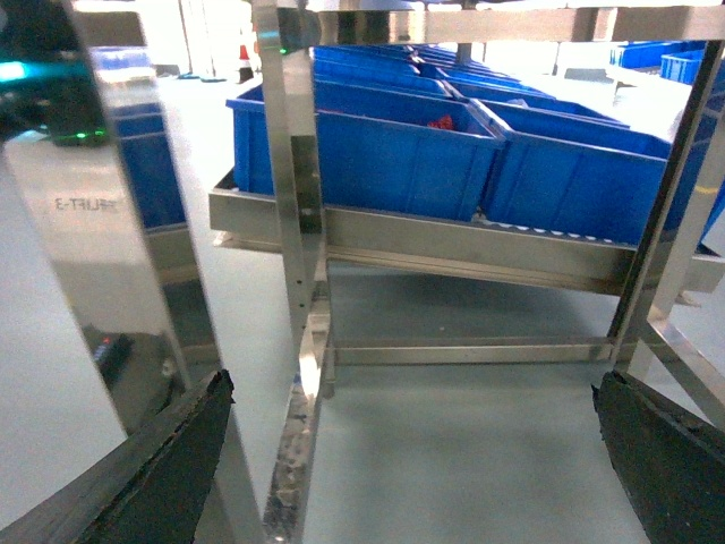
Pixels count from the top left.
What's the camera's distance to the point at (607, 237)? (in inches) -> 35.5
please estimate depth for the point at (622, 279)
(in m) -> 0.880
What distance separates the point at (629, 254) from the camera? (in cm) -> 85.0
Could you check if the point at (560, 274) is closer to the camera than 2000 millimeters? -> yes
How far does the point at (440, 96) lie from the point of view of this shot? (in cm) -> 120.9
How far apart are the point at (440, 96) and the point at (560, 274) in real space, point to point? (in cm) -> 61.5
